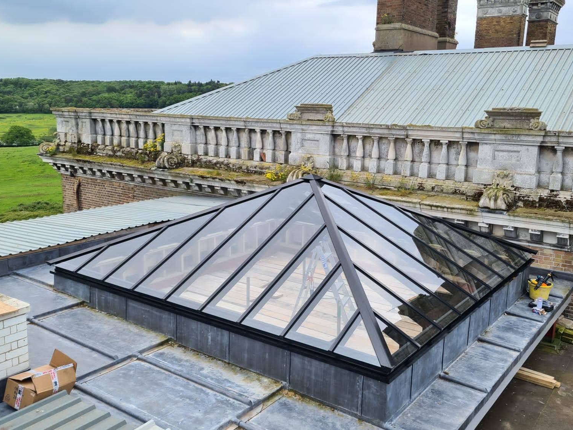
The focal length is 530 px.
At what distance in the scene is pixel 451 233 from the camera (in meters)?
10.6

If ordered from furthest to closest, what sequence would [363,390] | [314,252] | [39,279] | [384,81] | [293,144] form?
[384,81], [293,144], [39,279], [314,252], [363,390]

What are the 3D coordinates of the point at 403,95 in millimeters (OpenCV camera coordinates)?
(4310, -4406, 19557)

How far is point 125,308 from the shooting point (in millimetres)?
8952

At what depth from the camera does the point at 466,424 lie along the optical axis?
639 cm

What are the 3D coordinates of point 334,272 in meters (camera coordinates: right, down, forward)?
(0.66, 0.79, 7.25)

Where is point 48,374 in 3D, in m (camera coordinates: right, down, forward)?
(-2.84, 1.90, 6.39)

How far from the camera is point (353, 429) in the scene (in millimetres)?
6187

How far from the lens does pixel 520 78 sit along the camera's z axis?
18276 mm

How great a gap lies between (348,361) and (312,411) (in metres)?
0.82

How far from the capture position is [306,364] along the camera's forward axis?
267 inches

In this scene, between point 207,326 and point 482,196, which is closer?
point 207,326

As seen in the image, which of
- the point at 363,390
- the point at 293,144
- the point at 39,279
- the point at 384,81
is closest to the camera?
the point at 363,390

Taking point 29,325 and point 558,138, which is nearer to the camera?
point 29,325

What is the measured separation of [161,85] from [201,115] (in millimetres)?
59645

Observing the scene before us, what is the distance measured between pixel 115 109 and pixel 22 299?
46.7 feet

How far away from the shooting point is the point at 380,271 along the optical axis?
7.64 m

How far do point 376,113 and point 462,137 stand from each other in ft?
18.7

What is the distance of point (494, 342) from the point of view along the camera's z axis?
341 inches

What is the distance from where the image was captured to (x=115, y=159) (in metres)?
21.0

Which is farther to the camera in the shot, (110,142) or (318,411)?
(110,142)

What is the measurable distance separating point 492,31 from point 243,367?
884 inches

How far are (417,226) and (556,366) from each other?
4.76 m
